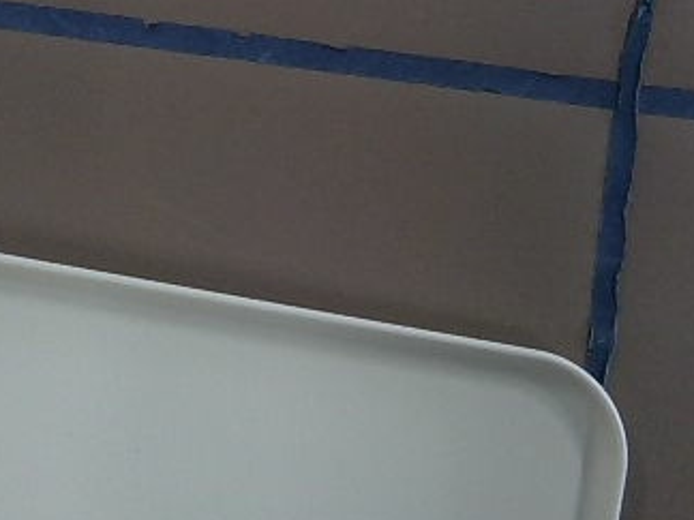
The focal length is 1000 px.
Estimate the distance between the camera and the surface at <418, 67>.
Roughly 344 millimetres
How far does the camera sit from the surface at <542, 381>?
Roughly 339 millimetres
The surface at <191, 163> is how far from the camera?
Roughly 338 millimetres
What's the camera's distance to the surface at <54, 69>?
Roughly 337 millimetres
If I'm looking through this camera, how far away is the surface at <551, 138>?
Roughly 346 millimetres
Camera-to-surface at <221, 330> range?
Roughly 335 millimetres
